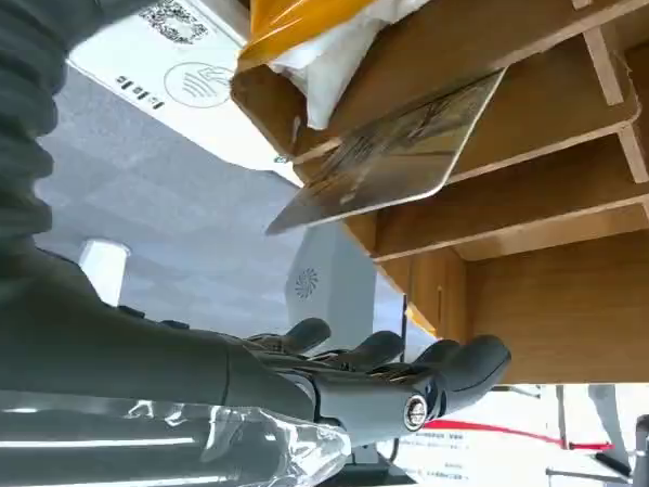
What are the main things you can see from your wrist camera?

Robot hand, wooden shelves, thin card, orange packaging, white panel

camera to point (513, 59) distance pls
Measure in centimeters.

11.1 centimetres or so.

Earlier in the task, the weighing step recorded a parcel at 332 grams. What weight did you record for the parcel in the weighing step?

332 grams

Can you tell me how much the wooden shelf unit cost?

I can't tell what the shelf unit cost from this image.

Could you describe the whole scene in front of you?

A dark robotic hand reaches in from the left, with clear plastic along the bottom edge of the view. Brown wooden shelves fill the right side, with a thin, shiny card sticking out at an angle and orange and white packaging above it. A white panel with a contactless-style symbol and a grey floor are visible in the background.

